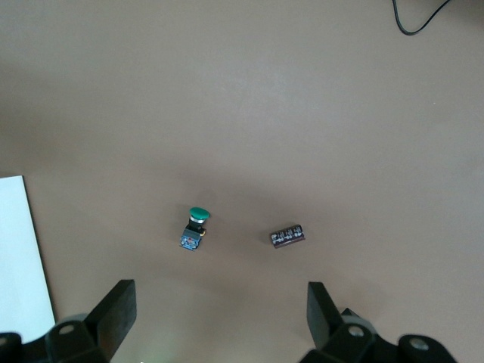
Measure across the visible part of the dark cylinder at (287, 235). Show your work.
Physical span ≈ 6.4 cm
Endpoints: (271, 241), (302, 231)
Apparent span = √((302 - 271)² + (241 - 231)²) = 33 px
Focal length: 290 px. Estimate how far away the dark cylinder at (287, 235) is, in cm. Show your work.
Depth = focal length · physical span / apparent span = 290 · 6.4 / 33 = 56.2 cm
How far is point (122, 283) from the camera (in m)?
0.142
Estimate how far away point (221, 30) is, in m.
0.525
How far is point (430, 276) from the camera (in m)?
0.581
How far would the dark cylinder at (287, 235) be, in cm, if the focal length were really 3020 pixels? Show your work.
Depth = focal length · physical span / apparent span = 3020 · 6.4 / 33 = 585.7 cm
